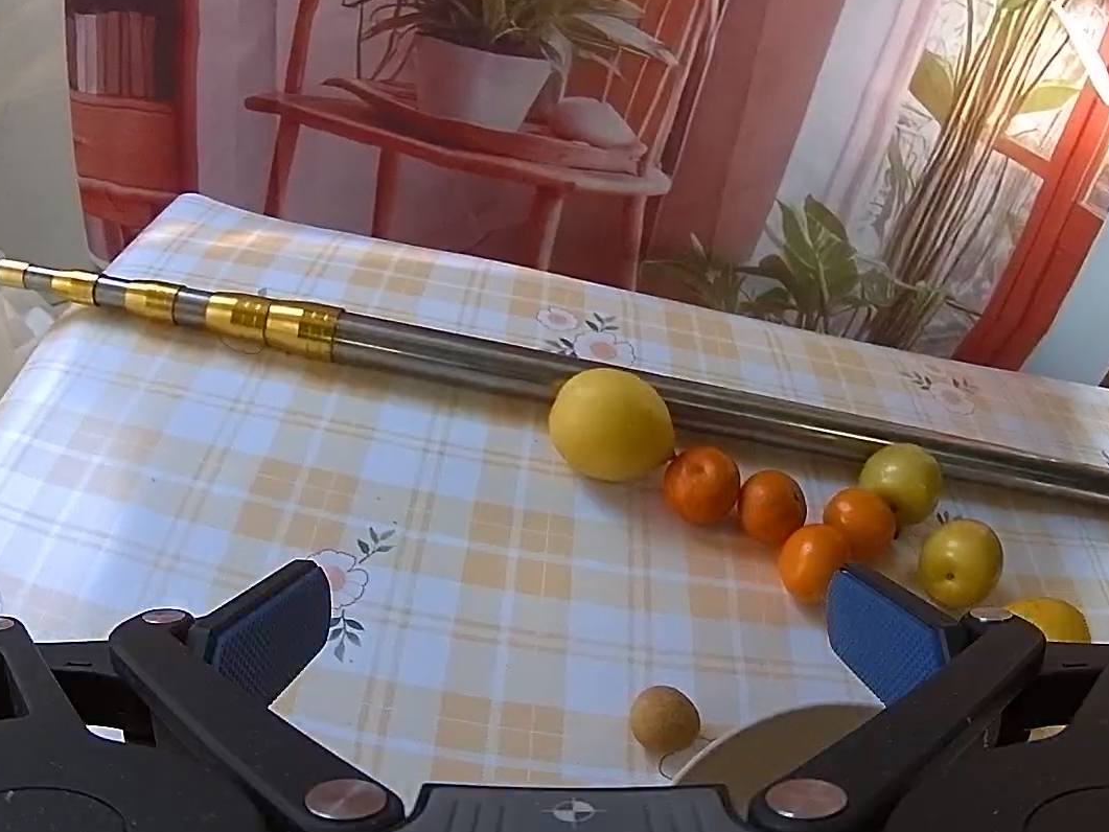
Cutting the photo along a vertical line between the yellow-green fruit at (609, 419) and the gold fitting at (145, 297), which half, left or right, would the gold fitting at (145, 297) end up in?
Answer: Left.
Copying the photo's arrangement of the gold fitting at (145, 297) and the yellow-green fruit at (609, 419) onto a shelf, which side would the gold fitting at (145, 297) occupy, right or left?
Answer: Left.
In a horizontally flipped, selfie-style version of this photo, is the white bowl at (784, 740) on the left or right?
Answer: Left.
